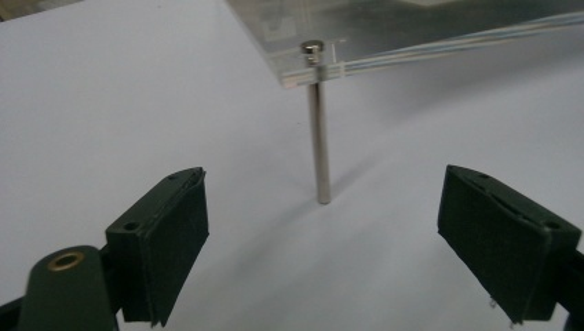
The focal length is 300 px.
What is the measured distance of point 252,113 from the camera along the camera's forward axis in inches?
6.99

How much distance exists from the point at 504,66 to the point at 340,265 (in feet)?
0.57

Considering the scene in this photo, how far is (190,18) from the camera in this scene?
25.9cm

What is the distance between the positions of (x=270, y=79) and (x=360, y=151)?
81 mm

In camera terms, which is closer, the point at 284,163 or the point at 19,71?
the point at 284,163

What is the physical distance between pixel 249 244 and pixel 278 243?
12 mm

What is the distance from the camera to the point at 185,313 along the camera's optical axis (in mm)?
111

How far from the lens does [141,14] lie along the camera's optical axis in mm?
270

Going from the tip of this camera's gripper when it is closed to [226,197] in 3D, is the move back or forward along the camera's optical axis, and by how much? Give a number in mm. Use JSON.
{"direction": "forward", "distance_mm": 29}

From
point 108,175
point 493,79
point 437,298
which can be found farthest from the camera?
point 493,79

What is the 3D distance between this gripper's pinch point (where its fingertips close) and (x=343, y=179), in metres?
0.04

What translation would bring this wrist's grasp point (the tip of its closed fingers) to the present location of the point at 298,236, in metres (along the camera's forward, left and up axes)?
(0.014, 0.007, -0.023)

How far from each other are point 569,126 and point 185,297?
20.6 centimetres

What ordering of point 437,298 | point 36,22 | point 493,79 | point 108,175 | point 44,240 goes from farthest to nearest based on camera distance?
point 36,22 > point 493,79 > point 108,175 > point 44,240 > point 437,298

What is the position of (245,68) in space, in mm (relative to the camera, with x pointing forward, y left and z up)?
(207, 32, 68)

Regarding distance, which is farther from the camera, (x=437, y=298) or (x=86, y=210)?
(x=86, y=210)

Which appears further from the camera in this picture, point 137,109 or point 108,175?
point 137,109

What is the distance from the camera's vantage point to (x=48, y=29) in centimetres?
26.2

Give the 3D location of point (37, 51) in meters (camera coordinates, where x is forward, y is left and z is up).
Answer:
(0.239, 0.205, 0.092)

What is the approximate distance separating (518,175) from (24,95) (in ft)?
0.99

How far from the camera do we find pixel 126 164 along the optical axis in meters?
0.16

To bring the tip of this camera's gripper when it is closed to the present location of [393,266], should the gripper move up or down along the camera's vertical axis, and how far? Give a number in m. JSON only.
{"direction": "down", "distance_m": 0.032}

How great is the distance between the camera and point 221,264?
122 millimetres

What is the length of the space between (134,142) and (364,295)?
143 mm

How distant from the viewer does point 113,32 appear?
0.827ft

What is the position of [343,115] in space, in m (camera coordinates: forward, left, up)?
(0.173, -0.030, 0.029)

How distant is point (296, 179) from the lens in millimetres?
146
